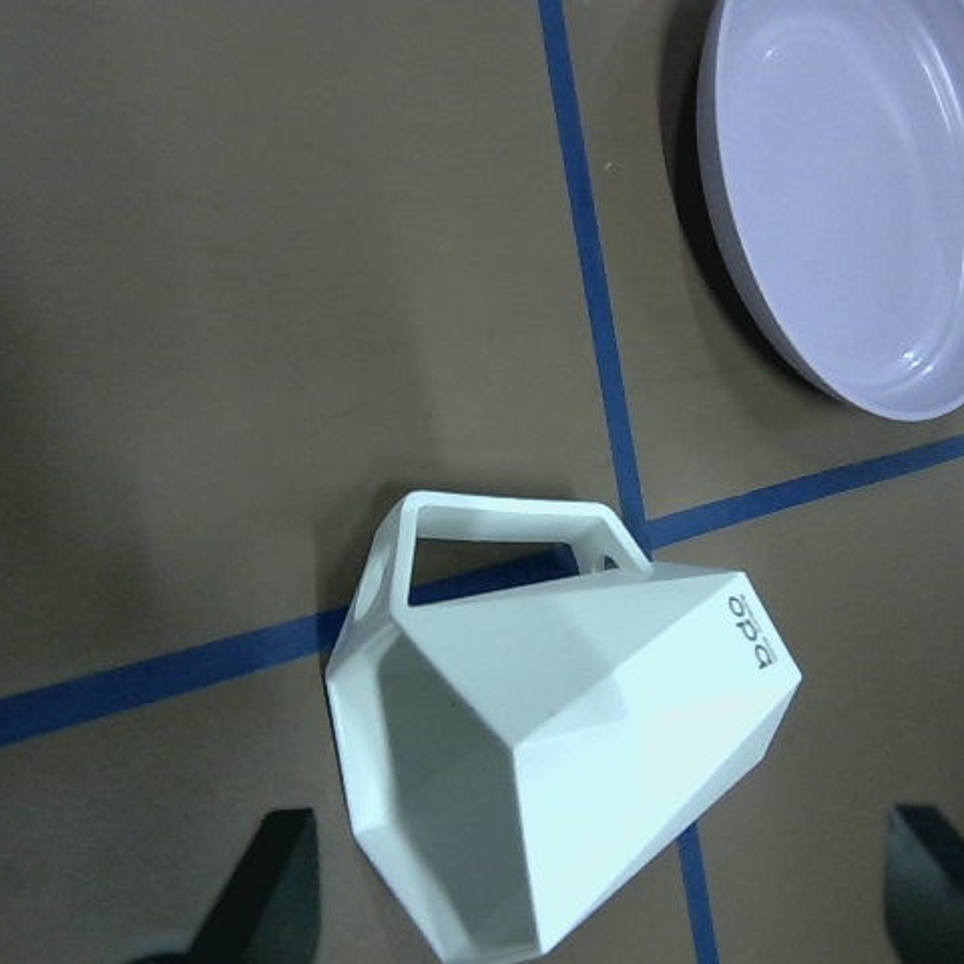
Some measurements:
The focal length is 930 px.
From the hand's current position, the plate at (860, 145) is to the right.
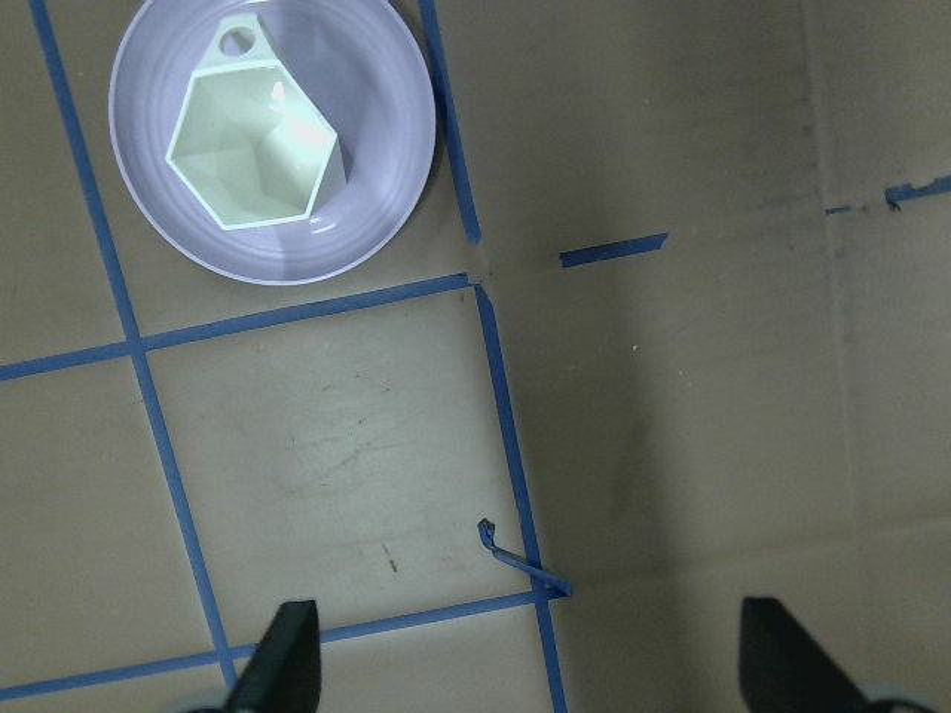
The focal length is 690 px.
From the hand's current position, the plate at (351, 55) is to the left.
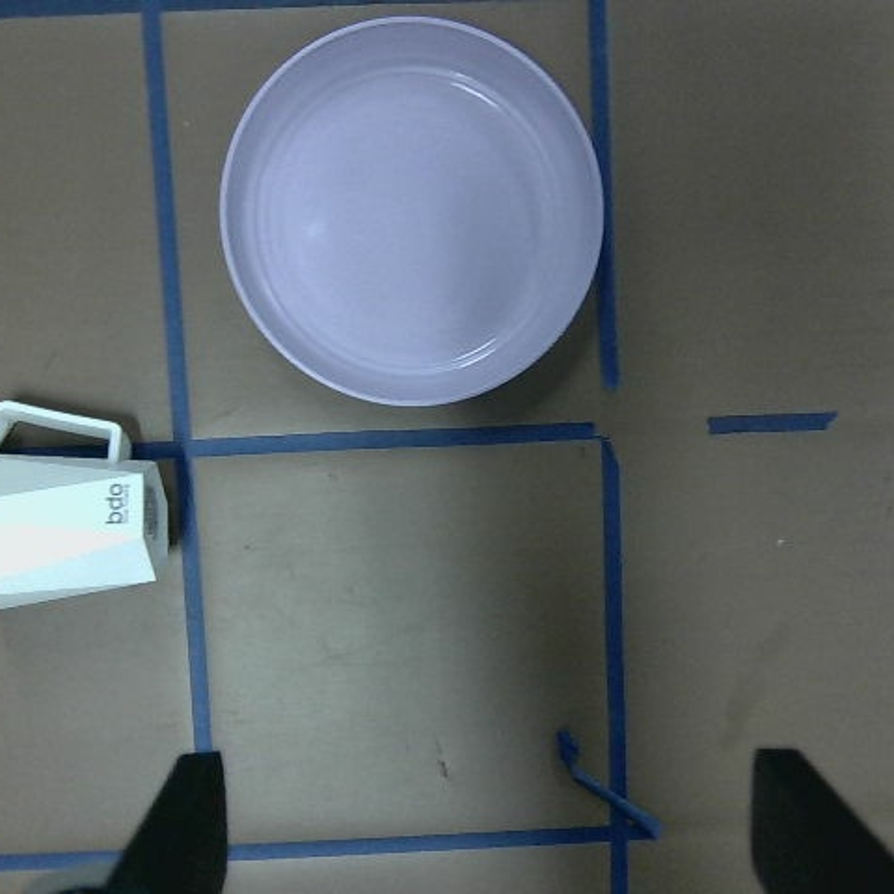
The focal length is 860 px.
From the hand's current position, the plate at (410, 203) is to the left.
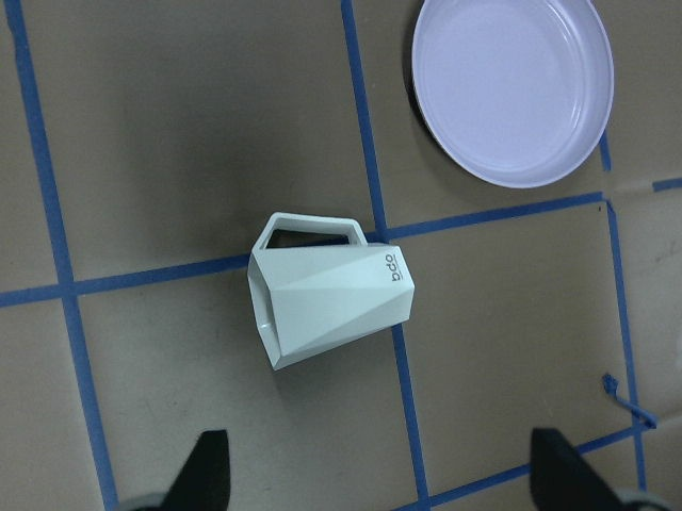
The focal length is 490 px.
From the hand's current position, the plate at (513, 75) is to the right.
